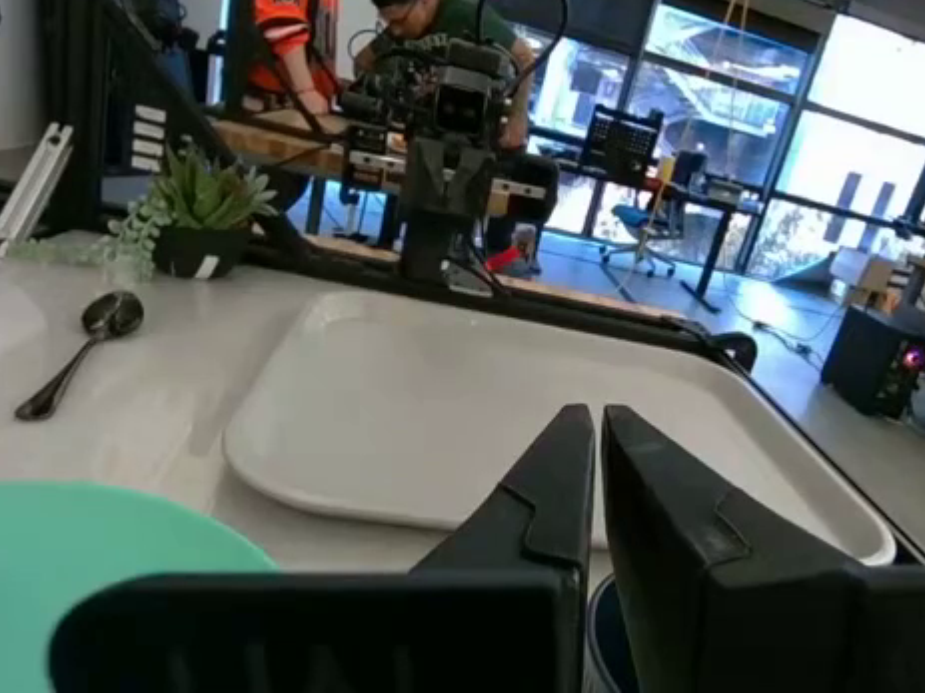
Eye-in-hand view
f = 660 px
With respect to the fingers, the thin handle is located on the left.
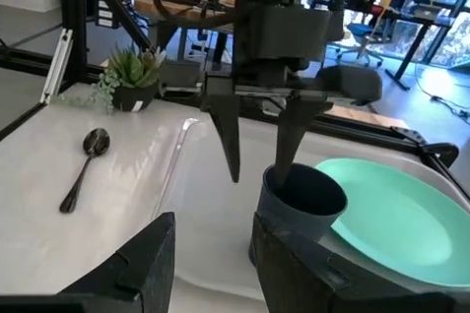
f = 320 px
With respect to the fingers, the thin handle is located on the left.
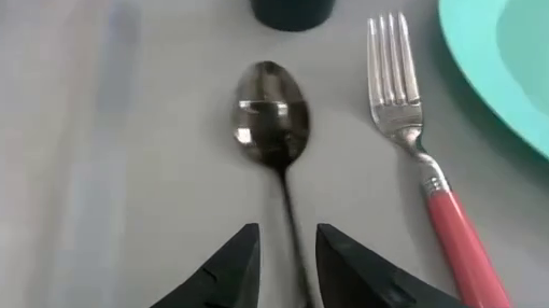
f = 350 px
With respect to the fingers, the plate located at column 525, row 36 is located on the right.
